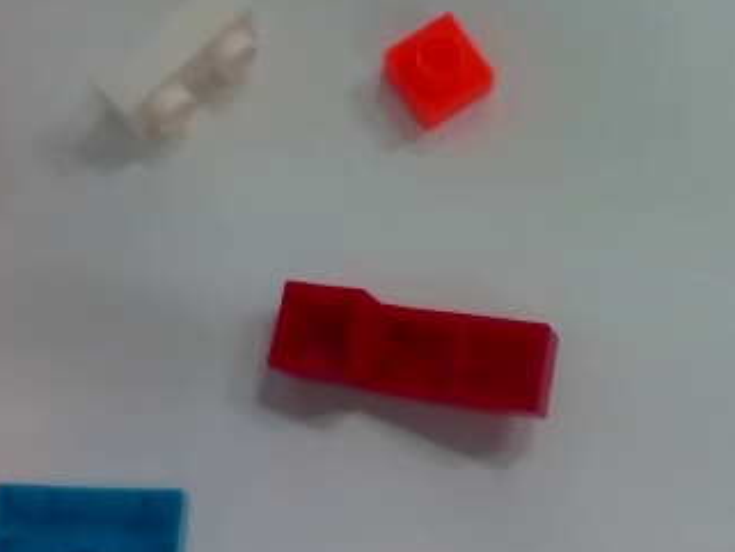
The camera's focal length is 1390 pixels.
> Suppose the whitish block at pixel (177, 56) gets towed away from the dark red block at pixel (413, 349). Which side of the whitish block at pixel (177, 56) is at the front, right or left?
A) left B) right
A
> From the camera's view, which side of the whitish block at pixel (177, 56) should I push, right or left, to slide it toward the dark red block at pixel (413, 349)?
A) right B) left
B
